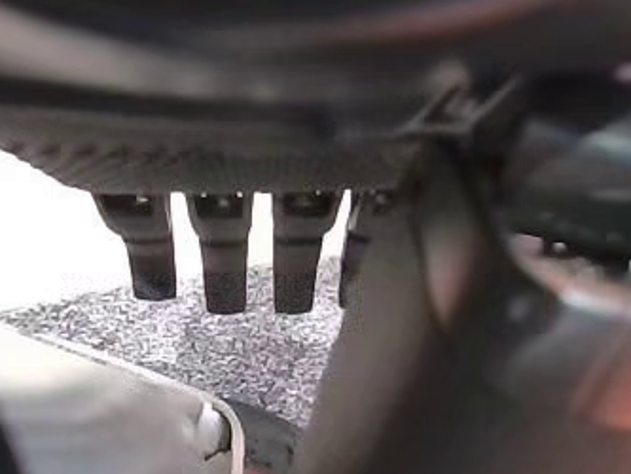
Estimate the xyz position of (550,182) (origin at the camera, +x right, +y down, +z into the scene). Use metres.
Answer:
(0.023, -0.005, 0.060)

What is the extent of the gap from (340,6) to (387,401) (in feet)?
0.144

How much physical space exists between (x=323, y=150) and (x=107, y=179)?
0.103 feet

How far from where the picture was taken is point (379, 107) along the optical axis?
0.203 feet

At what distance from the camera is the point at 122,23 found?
55 millimetres

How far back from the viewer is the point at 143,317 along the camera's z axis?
507mm

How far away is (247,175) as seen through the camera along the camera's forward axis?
0.242ft

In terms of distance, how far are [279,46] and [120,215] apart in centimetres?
9.5

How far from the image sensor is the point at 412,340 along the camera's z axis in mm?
67

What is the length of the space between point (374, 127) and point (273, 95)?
11mm

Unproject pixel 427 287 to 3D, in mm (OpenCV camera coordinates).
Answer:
(13, 6, 65)

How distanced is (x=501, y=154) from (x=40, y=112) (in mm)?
49

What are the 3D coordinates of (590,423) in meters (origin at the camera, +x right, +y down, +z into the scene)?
(0.031, 0.021, 0.065)

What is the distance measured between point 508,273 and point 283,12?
0.033 metres

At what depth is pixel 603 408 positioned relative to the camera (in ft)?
0.207

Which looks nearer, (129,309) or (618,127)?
(618,127)

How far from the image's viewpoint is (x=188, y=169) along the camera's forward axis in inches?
2.91

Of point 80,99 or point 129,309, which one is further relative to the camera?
point 129,309

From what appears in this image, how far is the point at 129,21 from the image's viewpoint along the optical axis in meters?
0.055

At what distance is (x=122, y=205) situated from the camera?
0.430 feet
